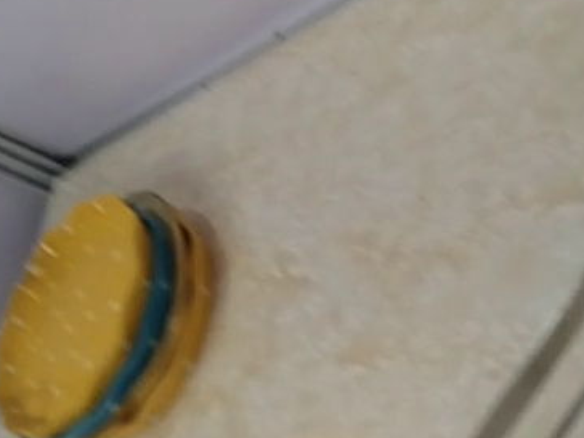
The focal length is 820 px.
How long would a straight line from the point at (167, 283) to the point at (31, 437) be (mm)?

Approximately 154 millimeters

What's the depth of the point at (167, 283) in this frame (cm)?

Approximately 55.9 centimeters

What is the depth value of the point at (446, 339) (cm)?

Approximately 40.5 centimeters

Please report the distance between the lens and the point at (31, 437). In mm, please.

Approximately 568 millimeters

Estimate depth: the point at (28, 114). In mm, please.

Approximately 883 millimeters

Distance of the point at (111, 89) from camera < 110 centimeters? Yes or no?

Yes

